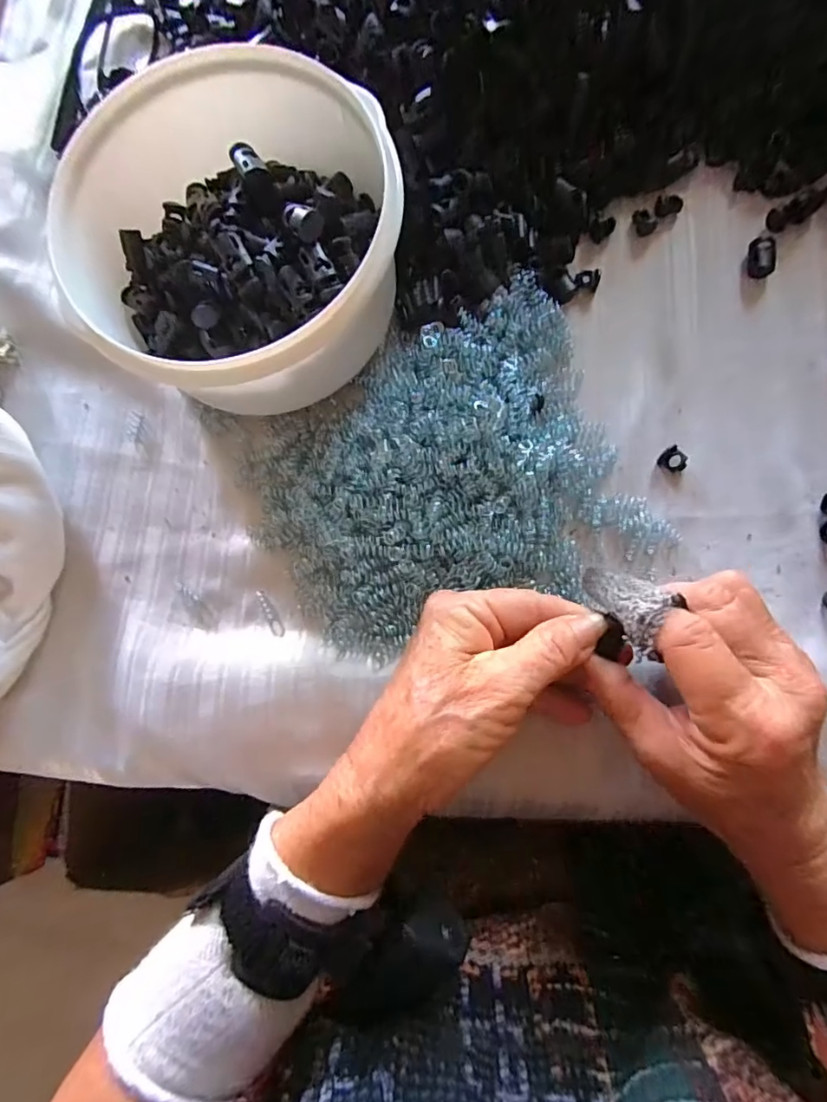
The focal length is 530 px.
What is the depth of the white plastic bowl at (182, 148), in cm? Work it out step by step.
Opposite edges: (228, 44), (230, 413)
Physical span ≈ 18.9 cm
Span in the image = √((230 − 228)² + (413 − 44)²) = 369 px
Depth = focal length × physical span / span in the image = 530 × 18.9 / 369 = 27.1 cm
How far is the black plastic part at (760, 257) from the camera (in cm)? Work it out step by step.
Opposite edges: (760, 235), (760, 280)
Physical span ≈ 2.6 cm
Span in the image = 280 − 235 = 45 px
Depth = focal length × physical span / span in the image = 530 × 2.6 / 45 = 30.6 cm
